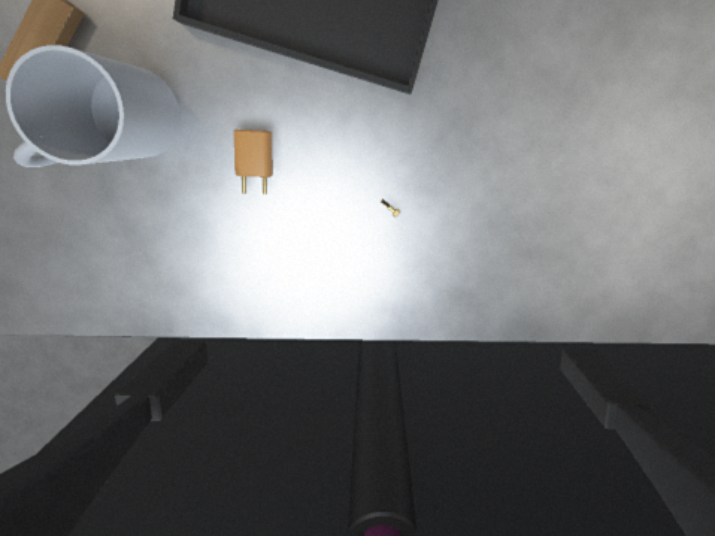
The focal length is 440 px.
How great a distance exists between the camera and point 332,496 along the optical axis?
567 millimetres

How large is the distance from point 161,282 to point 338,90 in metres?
0.26

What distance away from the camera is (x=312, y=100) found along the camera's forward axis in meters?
0.40

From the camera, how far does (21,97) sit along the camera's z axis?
1.066 ft

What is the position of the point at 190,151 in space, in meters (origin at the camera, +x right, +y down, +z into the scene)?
(-0.155, -0.109, 0.415)

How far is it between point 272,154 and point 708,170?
1.380ft

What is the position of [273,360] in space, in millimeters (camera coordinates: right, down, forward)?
(-166, 185, 894)

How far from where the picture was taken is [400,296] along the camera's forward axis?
1.480 feet

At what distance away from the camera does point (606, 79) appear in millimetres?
382

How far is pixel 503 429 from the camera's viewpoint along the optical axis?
0.69 meters

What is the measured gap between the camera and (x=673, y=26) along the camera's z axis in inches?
14.41

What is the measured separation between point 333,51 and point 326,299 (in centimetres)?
23.5

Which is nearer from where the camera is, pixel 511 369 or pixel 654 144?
pixel 654 144

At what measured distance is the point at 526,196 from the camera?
1.365 ft

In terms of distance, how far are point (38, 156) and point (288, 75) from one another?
21.4 centimetres

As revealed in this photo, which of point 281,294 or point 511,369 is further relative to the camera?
point 511,369
